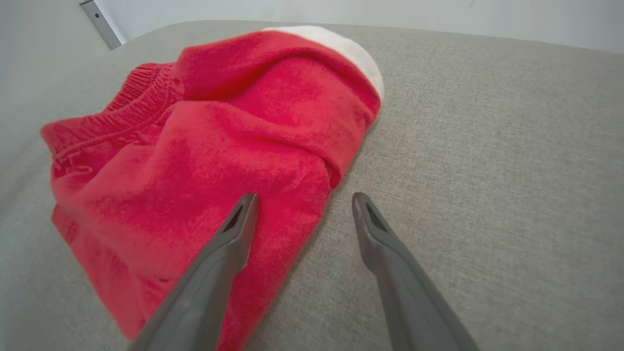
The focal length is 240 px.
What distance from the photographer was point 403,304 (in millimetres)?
63

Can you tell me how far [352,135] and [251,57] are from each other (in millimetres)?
68

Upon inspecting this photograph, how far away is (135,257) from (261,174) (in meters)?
0.07

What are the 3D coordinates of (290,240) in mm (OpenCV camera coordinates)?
(-10, 21, 108)

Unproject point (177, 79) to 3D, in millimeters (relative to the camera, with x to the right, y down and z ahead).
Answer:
(-78, -66, 137)

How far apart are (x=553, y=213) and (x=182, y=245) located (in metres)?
0.17

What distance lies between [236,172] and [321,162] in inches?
1.60

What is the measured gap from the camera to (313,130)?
0.379 ft

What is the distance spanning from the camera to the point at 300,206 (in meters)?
0.11

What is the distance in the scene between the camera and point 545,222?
105mm

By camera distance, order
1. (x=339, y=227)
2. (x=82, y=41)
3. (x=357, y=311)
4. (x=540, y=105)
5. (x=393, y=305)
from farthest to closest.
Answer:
(x=82, y=41), (x=540, y=105), (x=339, y=227), (x=357, y=311), (x=393, y=305)

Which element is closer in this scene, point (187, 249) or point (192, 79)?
point (187, 249)

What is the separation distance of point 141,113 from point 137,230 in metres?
0.08

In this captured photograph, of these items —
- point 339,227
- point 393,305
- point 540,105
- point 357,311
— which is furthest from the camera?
point 540,105

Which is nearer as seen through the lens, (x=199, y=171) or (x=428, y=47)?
(x=199, y=171)

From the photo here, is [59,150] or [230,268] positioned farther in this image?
[59,150]

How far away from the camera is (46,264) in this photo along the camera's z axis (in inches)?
6.30

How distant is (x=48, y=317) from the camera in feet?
0.45

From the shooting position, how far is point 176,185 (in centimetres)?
11.2

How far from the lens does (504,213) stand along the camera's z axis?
0.11m

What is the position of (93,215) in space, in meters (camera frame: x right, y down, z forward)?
(-0.105, 0.011, 0.112)

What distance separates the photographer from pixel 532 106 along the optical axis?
5.79 inches
